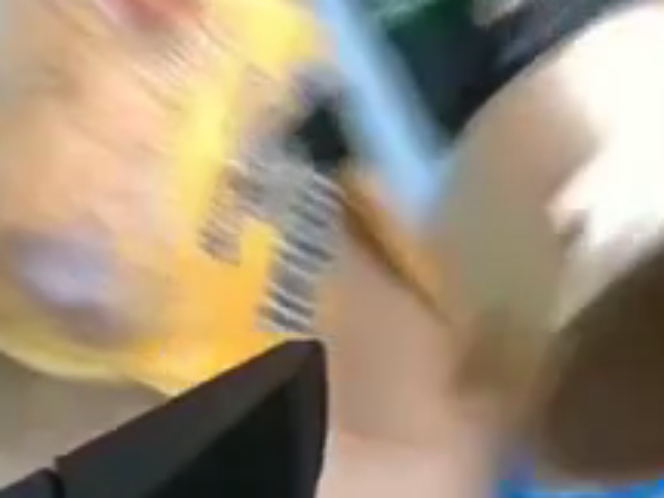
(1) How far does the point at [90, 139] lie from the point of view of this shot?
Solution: Approx. 28.4 centimetres.
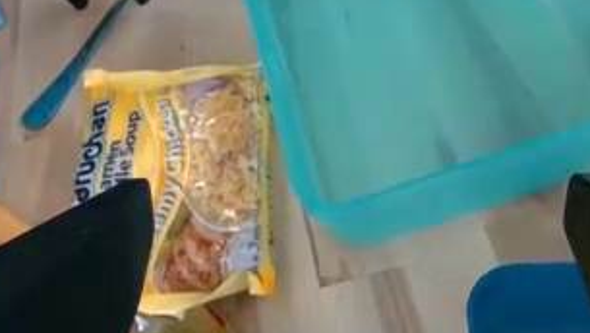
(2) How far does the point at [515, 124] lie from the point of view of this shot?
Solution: Approx. 34.1 centimetres.
